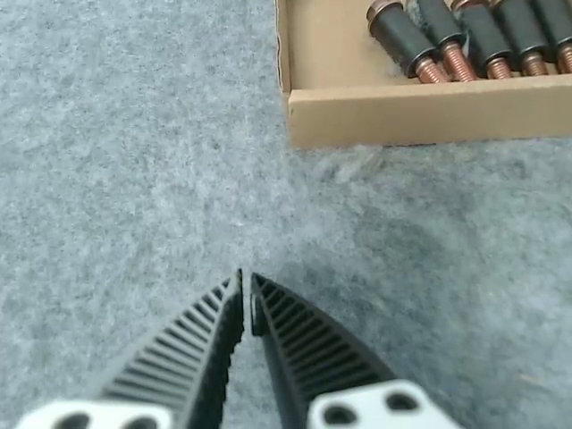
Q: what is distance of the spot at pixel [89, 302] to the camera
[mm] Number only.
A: 175
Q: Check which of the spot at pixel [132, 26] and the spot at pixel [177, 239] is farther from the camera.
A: spot at pixel [132, 26]
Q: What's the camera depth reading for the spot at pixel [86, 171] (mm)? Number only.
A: 202
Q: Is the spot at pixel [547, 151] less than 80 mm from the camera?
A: no
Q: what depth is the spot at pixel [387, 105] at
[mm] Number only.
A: 163
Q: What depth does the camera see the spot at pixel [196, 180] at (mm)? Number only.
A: 196
